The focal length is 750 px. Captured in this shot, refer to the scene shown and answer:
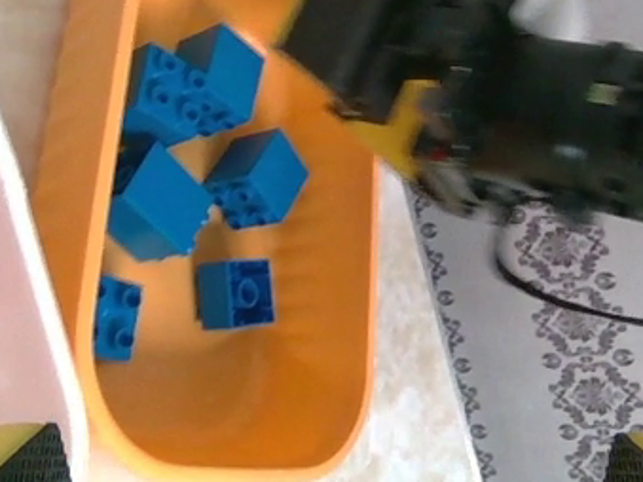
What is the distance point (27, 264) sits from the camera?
21.9 centimetres

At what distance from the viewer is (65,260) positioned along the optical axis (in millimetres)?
246

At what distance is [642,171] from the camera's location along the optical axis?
22.2 cm

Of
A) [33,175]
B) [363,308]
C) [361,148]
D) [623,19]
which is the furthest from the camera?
[623,19]

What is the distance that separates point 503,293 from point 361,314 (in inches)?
10.73

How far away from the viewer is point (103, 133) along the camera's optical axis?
253 millimetres

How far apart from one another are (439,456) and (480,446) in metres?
0.141

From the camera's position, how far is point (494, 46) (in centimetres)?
25.1

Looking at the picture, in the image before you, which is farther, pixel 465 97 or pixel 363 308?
pixel 363 308

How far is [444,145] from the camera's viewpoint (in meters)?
0.257

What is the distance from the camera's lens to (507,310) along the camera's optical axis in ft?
1.989

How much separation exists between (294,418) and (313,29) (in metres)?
0.182

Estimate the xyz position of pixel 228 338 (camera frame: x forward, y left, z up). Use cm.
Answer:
(37.3, 4.6, -4.8)

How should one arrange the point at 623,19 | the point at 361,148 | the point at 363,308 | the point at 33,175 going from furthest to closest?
1. the point at 623,19
2. the point at 361,148
3. the point at 363,308
4. the point at 33,175

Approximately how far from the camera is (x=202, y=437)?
345 mm

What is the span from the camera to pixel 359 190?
0.386 meters

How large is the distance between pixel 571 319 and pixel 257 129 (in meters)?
0.309

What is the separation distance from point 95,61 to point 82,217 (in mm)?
66

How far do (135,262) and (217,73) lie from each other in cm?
9.5

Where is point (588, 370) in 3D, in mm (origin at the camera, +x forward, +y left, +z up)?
(580, -207, -100)

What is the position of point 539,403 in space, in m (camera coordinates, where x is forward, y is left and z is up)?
(0.610, -0.177, -0.131)

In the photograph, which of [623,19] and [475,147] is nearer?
[475,147]

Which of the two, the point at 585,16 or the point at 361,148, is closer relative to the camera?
the point at 361,148
